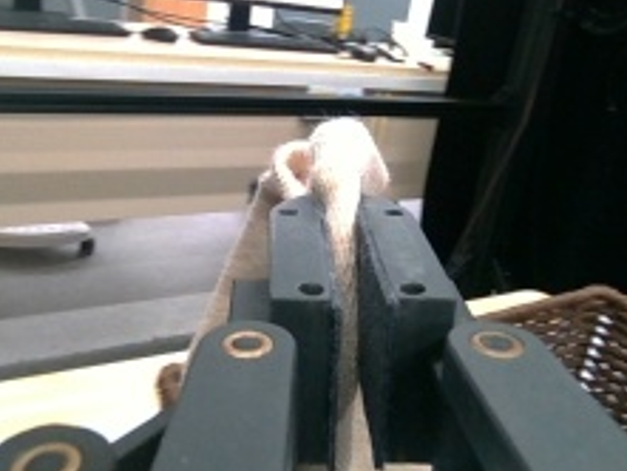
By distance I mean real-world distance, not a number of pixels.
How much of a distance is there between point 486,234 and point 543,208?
0.559 feet

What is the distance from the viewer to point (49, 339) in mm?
1553

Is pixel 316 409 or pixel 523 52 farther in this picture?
pixel 523 52

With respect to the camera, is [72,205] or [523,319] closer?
[523,319]

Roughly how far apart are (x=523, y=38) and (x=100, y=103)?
3.496 feet

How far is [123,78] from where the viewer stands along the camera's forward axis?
1.384 metres

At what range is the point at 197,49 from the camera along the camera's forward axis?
158.8 cm

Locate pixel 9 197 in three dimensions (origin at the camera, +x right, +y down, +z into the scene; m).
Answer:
(-0.703, -0.088, 1.375)

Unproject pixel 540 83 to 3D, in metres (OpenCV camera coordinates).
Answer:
(0.560, -0.378, 1.553)

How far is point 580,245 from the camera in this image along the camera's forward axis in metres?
1.635

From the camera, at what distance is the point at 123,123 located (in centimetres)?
143.3

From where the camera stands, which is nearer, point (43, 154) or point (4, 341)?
point (43, 154)

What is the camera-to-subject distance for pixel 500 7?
154.2 cm

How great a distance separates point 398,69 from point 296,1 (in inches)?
16.43

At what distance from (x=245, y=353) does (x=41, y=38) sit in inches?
59.72

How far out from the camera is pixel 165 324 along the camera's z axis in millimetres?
1699

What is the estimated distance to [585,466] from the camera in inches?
2.19

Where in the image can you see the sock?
(339,165)
